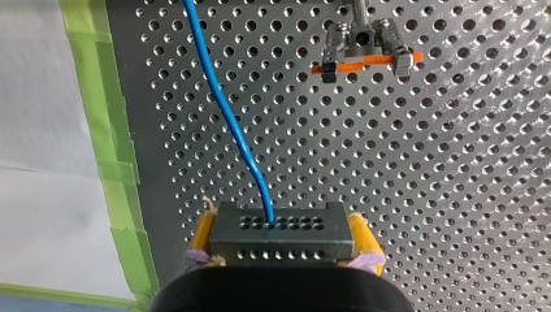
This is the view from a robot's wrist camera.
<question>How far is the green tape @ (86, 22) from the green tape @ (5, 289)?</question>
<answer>Approximately 17.5 inches.</answer>
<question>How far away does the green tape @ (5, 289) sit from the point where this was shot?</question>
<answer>Approximately 22.2 inches.</answer>
